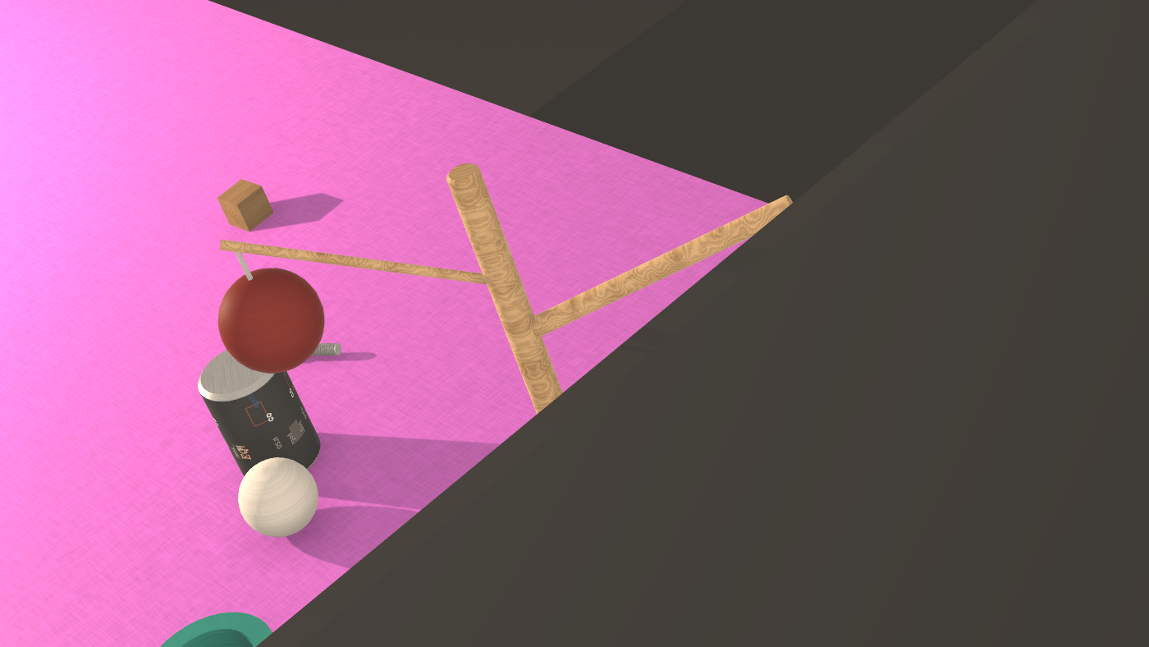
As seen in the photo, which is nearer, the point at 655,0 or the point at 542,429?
the point at 542,429

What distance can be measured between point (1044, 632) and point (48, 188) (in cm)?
131.1

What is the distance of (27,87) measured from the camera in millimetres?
2423

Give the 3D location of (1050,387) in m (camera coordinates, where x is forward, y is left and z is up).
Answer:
(1.296, -0.331, -0.044)

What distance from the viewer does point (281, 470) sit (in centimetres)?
155.0

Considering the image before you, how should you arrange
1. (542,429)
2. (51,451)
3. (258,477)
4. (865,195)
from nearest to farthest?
(542,429)
(865,195)
(258,477)
(51,451)

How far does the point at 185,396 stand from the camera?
178.4 cm

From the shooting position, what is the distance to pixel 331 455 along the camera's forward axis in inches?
65.05

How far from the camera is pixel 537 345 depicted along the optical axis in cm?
118.6

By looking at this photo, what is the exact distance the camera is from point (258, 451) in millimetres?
1610

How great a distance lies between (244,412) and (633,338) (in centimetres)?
64.3

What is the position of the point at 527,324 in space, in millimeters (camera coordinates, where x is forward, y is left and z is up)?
(1175, 30, -1)

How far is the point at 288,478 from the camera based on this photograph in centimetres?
154.8

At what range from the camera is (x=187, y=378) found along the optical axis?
5.926ft

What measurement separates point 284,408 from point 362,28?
2489mm

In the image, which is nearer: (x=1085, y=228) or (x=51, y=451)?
(x=1085, y=228)

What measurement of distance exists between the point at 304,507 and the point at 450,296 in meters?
0.316
